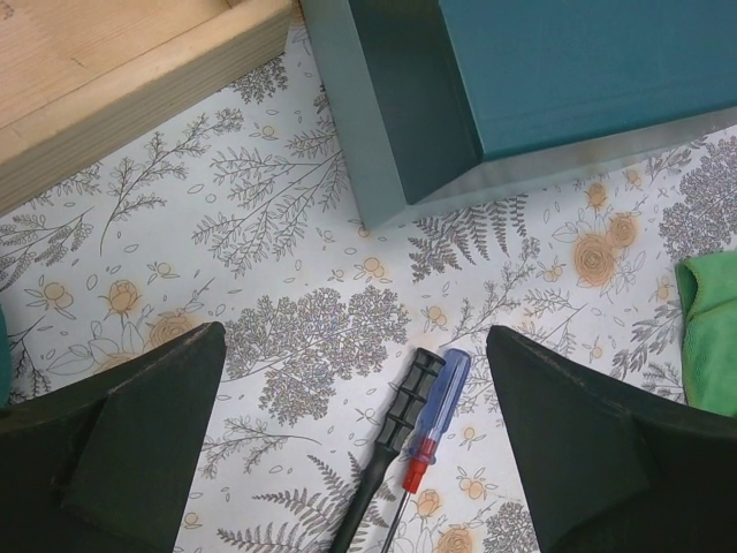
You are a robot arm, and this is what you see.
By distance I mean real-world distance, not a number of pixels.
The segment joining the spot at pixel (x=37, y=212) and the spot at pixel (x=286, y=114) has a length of 169 mm.
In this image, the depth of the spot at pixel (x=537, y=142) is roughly 178 mm.
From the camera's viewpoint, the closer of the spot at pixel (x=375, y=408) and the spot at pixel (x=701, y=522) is the spot at pixel (x=701, y=522).
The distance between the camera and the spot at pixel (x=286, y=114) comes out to 318 mm.
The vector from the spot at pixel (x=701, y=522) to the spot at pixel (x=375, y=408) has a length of 266 mm.
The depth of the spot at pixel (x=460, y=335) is 339 mm.
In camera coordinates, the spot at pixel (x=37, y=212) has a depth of 272 mm.
